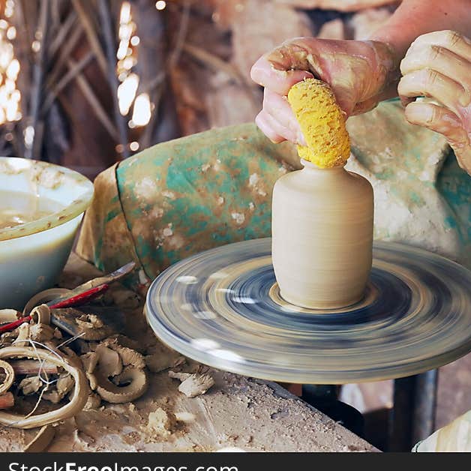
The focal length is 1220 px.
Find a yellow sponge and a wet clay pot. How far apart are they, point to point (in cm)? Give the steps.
Yellow sponge: pixel (319, 124), depth ~ 104.6 cm
Wet clay pot: pixel (322, 237), depth ~ 107.0 cm
Difference across the image ~ 9.6 cm
Depth difference = 107.0 - 104.6 = 2.4 cm
Distance = sqrt(difference across the image**2 + depth difference**2) = sqrt(9.6**2 + 2.4**2) = 9.9 cm
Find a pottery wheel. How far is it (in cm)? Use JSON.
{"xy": [319, 340], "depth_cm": 103.7}
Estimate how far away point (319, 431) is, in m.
1.057
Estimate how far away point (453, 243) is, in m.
1.239
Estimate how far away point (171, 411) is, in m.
1.083
